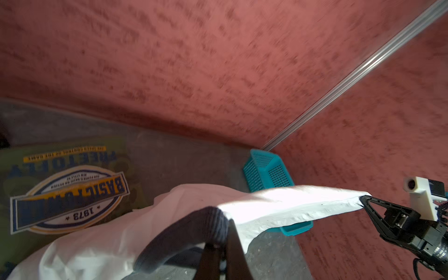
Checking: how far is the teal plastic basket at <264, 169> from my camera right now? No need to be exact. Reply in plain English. The camera sees the teal plastic basket at <264, 169> at a depth of 89 cm.
